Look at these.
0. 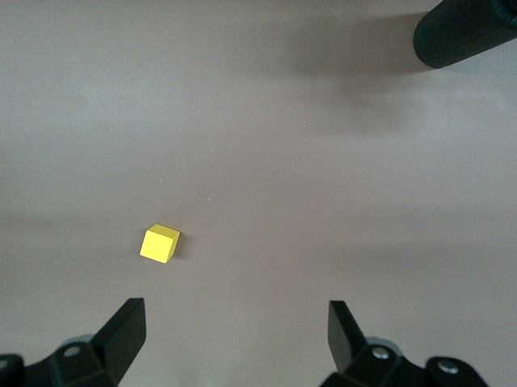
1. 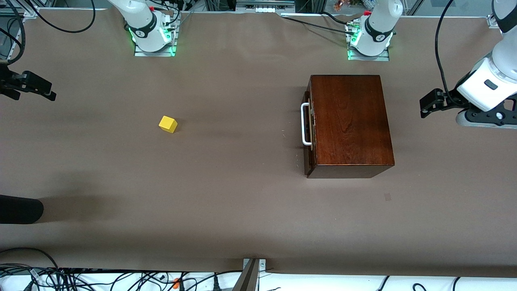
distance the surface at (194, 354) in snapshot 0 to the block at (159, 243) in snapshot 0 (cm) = 26.8
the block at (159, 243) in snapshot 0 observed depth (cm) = 55.3
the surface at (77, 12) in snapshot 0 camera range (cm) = 53.5
